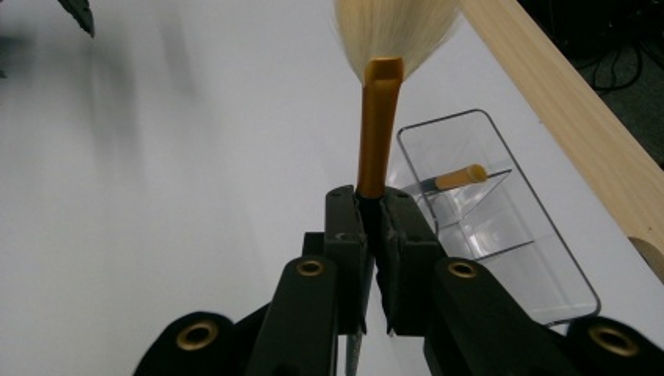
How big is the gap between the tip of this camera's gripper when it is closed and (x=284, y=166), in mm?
206

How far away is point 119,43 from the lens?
37.4 cm

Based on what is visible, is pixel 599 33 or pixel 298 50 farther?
pixel 599 33

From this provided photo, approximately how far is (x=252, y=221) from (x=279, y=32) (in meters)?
0.22

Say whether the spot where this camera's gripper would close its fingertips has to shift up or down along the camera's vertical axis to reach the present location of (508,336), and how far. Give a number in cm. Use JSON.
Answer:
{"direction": "down", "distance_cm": 1.7}

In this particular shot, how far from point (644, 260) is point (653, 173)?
0.10 meters

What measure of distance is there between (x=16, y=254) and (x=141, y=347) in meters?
0.14

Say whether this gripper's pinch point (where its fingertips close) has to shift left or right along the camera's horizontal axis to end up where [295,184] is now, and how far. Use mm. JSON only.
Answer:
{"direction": "left", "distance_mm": 41}

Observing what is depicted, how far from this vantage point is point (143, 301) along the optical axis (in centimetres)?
26.1

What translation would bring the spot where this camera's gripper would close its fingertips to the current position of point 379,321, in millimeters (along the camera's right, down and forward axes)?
(27, 94, 142)

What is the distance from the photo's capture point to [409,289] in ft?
0.25

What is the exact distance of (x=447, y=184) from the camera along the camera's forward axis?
177 millimetres

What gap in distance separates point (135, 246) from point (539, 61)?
0.47 metres

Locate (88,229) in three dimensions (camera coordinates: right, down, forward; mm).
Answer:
(-206, 35, 286)

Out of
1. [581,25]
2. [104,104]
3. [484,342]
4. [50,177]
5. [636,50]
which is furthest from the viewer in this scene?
[636,50]

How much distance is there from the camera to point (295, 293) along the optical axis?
0.06 m

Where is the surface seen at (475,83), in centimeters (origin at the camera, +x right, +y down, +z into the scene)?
(14.9, -10.8, 35.1)

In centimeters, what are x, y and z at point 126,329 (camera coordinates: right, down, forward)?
(-15.4, 10.6, 25.3)

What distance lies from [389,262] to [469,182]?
0.09 m

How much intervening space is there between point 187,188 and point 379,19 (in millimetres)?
267

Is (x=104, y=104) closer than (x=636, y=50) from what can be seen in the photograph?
Yes

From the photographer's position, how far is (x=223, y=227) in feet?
0.94

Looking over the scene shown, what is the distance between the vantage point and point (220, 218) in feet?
0.95

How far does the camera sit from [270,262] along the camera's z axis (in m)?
0.27

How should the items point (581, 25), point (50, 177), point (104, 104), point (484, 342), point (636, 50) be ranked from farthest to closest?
point (636, 50) > point (581, 25) > point (104, 104) > point (50, 177) > point (484, 342)

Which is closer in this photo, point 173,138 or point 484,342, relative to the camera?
point 484,342

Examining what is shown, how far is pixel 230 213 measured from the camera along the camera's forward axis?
29.1 cm
